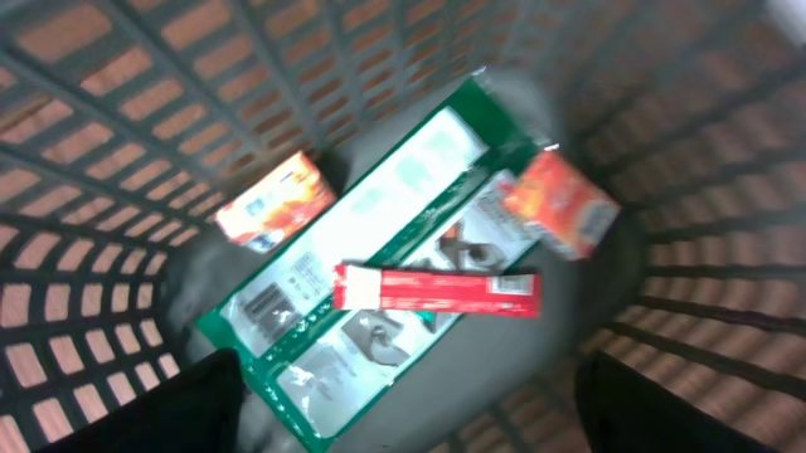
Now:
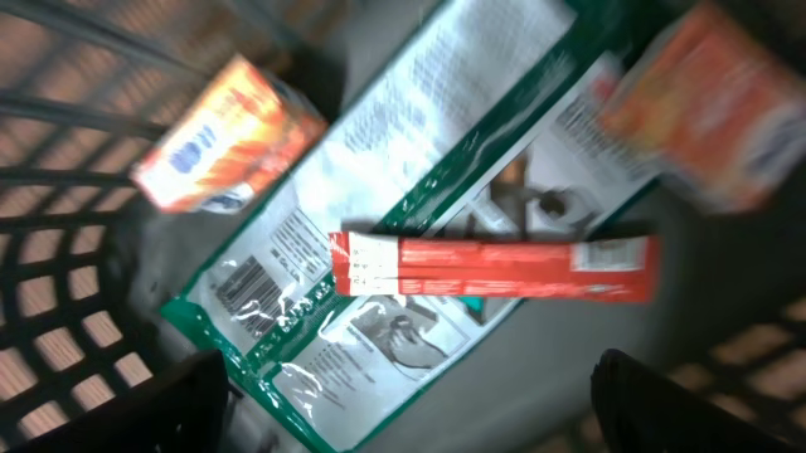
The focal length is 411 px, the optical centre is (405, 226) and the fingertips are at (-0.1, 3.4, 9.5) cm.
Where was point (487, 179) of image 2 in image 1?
[437, 236]
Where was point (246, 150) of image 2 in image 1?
[291, 206]
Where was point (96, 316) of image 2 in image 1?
[148, 323]
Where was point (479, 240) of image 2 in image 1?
[431, 272]
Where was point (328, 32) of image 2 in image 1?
[343, 142]
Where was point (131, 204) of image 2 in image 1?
[189, 243]
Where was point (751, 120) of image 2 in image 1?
[579, 205]
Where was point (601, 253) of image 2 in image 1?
[506, 282]
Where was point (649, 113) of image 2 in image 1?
[526, 199]
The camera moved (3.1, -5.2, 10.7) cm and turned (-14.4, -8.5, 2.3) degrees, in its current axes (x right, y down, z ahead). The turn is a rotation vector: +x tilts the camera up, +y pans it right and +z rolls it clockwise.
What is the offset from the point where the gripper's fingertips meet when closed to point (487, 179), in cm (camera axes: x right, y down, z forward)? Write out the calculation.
In image 1: (437, 236)
Lens distortion: small
Corrected for the turn = (437, 236) rotated by (14.4, 8.5, -2.3) degrees = (500, 127)
Shift in y = 127 - 179 = -52 px
Pixels from centre = 127 - 226 = -99 px
Depth = (focal length * move down - pixels from centre * move ahead) / shift = (411 * (-5.2) - (-99) * 10.7) / (-52) = (-2137.2 - (-1059.3)) / (-52) = -1077.9 / (-52) = 20.7 cm
Right of the camera = (x - centre x) * depth / focal length = (487 - 405) * 20.7 / 411 = 4.1 cm
Down from the camera = (y - centre y) * depth / focal length = (179 - 226) * 20.7 / 411 = -2.4 cm
From the fingertips = (right, down, depth) - fingertips = (4.1, -2.4, 20.7) - (-0.1, 3.4, 9.5) = (4.2, -5.8, 11.2) cm
Between the fingers? no
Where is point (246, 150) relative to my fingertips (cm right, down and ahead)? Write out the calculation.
In image 1: (291, 206)
Lens distortion: small
Corrected for the turn = (291, 206) rotated by (14.4, 8.5, -2.3) degrees = (349, 105)
Shift in x = 349 - 246 = 103 px
Pixels from centre = 349 - 405 = -56 px
Depth = (focal length * move right - pixels from centre * move ahead) / shift = (411 * 3.1 - (-56) * 10.7) / 103 = (1274.1 - (-599.2)) / 103 = 1873.3 / 103 = 18.2 cm
Right of the camera = (x - centre x) * depth / focal length = (246 - 405) * 18.2 / 411 = -7.0 cm
Down from the camera = (y - centre y) * depth / focal length = (150 - 226) * 18.2 / 411 = -3.4 cm
From the fingertips = (right, down, depth) - fingertips = (-7.0, -3.4, 18.2) - (-0.1, 3.4, 9.5) = (-6.9, -6.8, 8.7) cm
Between the fingers? no
